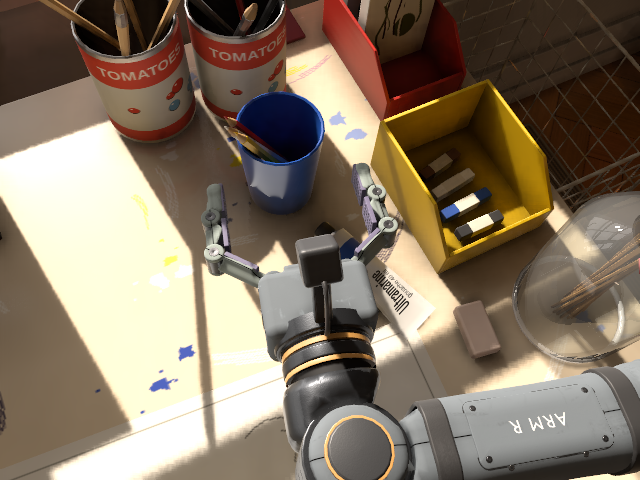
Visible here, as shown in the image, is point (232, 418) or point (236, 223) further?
point (236, 223)

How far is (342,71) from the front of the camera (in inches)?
27.72

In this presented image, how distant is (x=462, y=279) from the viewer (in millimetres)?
602

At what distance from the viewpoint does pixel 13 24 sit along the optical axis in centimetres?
79.5

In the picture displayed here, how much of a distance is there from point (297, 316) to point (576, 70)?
151.8 centimetres

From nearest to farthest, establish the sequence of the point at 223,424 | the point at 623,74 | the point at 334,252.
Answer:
the point at 334,252 < the point at 223,424 < the point at 623,74

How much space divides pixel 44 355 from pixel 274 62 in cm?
34.9

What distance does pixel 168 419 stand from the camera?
53.2 centimetres

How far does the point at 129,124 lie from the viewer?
2.040 feet

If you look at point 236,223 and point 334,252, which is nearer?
point 334,252

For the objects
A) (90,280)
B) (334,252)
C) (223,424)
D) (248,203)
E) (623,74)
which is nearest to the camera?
(334,252)

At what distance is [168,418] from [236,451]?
66mm

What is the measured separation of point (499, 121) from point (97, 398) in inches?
18.27

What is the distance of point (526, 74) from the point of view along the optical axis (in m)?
1.553

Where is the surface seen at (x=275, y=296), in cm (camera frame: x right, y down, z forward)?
(-3.0, 3.8, 41.5)

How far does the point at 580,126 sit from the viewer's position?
161.9cm

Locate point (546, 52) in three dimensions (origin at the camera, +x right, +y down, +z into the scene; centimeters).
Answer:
(55.7, -46.1, 150.2)

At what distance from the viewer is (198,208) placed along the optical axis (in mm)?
620

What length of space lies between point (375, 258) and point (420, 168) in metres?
0.126

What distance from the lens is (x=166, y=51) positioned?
552 mm

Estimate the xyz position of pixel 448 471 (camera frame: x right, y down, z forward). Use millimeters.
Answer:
(76, 136, 359)

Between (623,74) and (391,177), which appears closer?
(391,177)

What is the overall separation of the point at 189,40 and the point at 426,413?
0.770 meters
